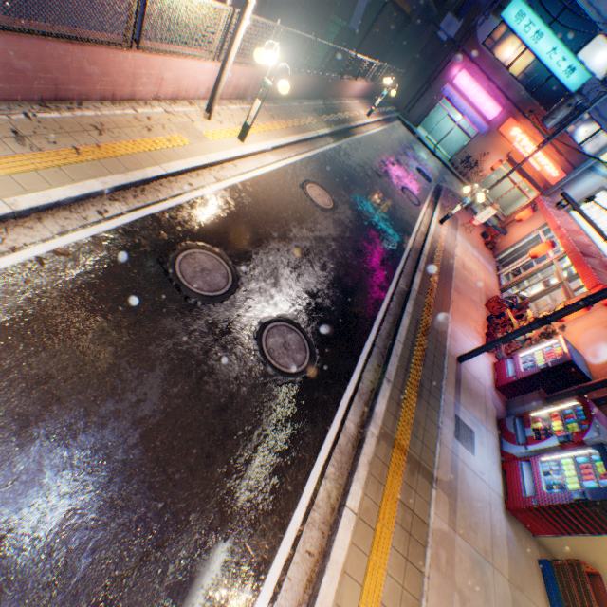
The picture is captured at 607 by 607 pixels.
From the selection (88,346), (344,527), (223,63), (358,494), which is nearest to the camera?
(88,346)

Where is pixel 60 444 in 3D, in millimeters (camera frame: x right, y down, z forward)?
(-2633, 1525, 3285)

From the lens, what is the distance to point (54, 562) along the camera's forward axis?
2.83m

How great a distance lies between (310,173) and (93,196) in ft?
23.6

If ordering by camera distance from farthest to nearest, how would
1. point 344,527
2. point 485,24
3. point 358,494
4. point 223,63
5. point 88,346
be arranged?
1. point 485,24
2. point 223,63
3. point 358,494
4. point 344,527
5. point 88,346

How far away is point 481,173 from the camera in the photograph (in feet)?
87.6

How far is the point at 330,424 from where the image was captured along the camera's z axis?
17.7 feet

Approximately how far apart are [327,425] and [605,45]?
107 ft

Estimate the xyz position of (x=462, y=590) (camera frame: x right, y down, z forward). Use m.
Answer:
(2.53, 4.58, 4.84)

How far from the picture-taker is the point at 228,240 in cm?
644

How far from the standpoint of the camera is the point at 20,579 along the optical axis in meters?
2.67

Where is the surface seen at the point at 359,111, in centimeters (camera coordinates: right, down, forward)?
(351, -1194, 1888)

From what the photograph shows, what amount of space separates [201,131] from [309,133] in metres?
5.59

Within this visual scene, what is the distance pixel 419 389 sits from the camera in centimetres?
704

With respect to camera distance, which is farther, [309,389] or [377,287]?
[377,287]

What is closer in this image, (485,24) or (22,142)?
(22,142)

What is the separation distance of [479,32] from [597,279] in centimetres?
2422

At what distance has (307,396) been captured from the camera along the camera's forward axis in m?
5.43

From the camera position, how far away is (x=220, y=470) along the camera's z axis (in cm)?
402

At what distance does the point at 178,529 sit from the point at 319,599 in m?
1.91

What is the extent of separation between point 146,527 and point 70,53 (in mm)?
7233

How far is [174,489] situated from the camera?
363cm

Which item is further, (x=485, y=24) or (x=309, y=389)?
(x=485, y=24)
